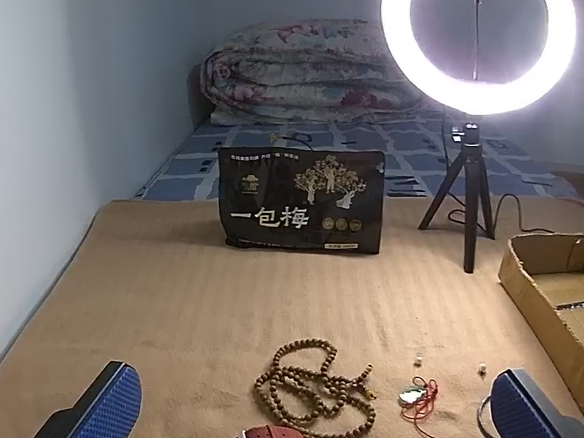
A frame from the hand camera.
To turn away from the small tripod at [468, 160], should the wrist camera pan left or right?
Left.
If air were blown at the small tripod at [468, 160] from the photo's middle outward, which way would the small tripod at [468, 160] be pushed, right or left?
Right.
